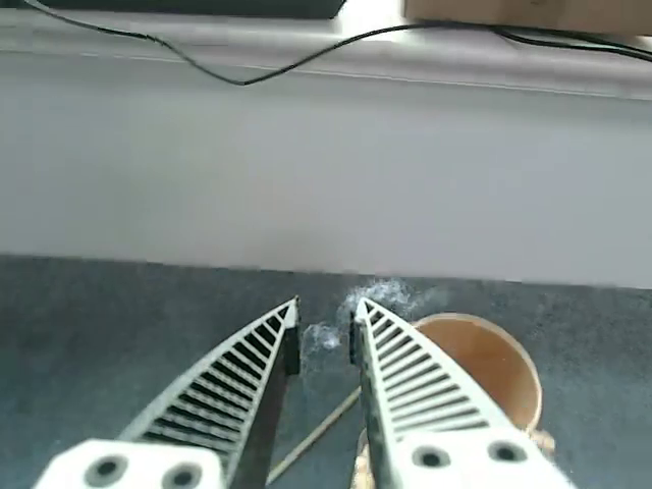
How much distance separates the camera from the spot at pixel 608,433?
The depth of the spot at pixel 608,433 is 39.8 cm.
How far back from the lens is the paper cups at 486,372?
Seen from the camera, the paper cups at 486,372 lies at a depth of 26.9 cm.
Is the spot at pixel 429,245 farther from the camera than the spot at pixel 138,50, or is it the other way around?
Of the spot at pixel 429,245 and the spot at pixel 138,50, the more distant from the viewpoint is the spot at pixel 429,245.
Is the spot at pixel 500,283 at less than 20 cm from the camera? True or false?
False.
